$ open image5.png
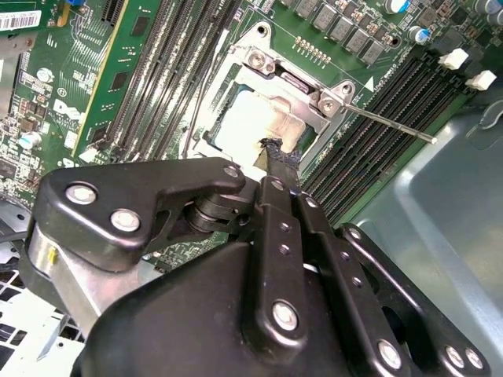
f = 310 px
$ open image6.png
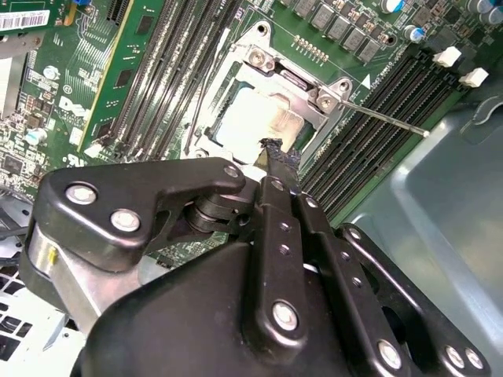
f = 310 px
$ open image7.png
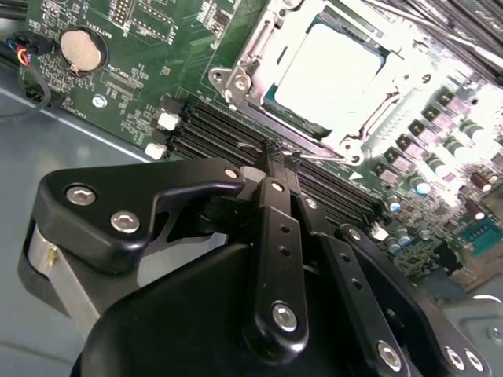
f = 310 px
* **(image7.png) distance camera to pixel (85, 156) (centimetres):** 16.7
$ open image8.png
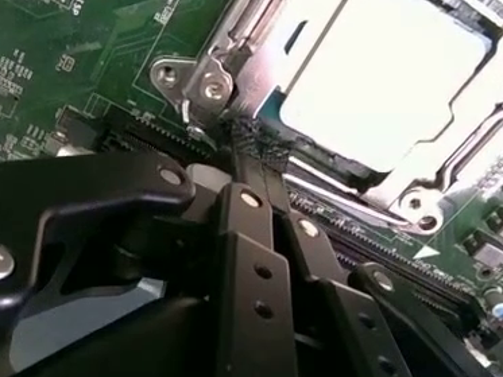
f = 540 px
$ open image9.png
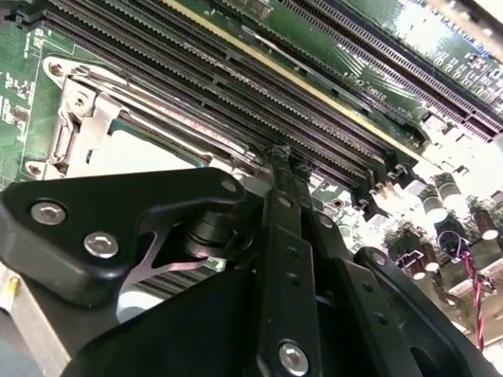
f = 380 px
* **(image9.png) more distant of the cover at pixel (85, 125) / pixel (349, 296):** cover at pixel (85, 125)
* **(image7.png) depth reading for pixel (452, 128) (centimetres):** 17.5
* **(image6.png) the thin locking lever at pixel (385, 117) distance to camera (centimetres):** 18.3
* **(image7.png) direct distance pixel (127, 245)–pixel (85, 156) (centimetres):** 12.1
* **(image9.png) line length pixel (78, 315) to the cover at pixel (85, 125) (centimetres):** 9.9
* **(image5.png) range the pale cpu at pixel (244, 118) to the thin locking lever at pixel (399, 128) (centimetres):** 9.1
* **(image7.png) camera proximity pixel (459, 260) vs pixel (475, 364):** pixel (475, 364)
